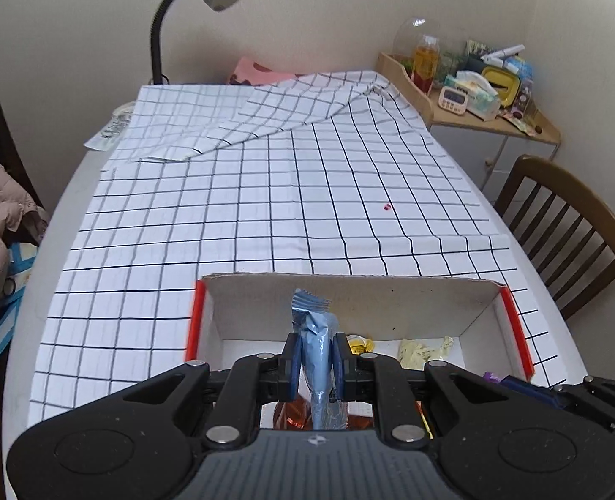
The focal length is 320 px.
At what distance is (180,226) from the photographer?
42.9 centimetres

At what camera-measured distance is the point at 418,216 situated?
481mm

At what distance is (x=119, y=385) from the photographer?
0.273 meters

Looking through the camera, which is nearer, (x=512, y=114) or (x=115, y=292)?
(x=115, y=292)

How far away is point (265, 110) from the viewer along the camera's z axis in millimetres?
670

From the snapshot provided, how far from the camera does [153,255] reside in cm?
39.1

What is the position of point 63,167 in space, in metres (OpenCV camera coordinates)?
(-0.861, -0.303, 0.845)

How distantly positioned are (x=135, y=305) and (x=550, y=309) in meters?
0.585

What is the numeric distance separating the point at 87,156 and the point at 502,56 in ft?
4.188

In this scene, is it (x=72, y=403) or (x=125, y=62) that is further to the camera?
(x=125, y=62)

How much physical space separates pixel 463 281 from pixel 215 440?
0.262 m

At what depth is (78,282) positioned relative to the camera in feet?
1.142

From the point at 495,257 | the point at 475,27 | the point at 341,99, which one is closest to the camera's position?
the point at 495,257

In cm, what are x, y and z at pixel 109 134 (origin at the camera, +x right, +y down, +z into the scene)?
(-46.1, -27.3, 59.5)

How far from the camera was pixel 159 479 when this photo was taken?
4.1 centimetres

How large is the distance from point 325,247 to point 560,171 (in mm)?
733

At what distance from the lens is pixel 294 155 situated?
56.4 centimetres

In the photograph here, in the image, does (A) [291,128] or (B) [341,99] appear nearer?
(A) [291,128]

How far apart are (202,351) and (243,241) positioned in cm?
21.7

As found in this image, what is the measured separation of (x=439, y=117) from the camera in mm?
706

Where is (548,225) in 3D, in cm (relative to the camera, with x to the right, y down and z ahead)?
(73.7, -8.7, 76.4)

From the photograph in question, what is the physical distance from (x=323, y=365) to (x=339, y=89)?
73.4 centimetres

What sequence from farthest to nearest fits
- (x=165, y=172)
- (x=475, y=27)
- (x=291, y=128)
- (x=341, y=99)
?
(x=475, y=27) > (x=341, y=99) > (x=291, y=128) > (x=165, y=172)
